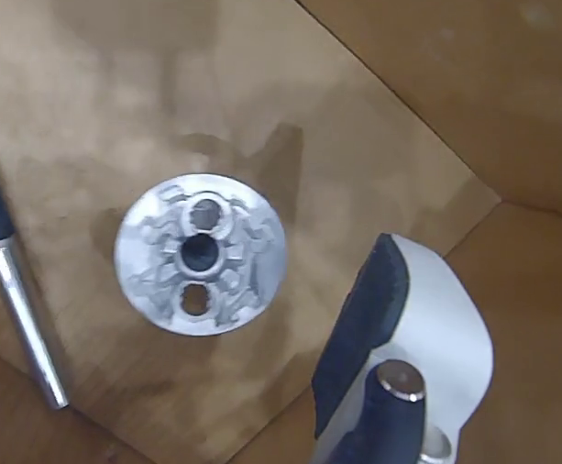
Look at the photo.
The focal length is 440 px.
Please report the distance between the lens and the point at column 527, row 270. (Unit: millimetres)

192

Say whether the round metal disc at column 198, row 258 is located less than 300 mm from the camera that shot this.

yes

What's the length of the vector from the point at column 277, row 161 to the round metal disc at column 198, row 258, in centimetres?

6.6

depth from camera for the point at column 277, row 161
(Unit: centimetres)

20.5

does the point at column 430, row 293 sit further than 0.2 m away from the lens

no

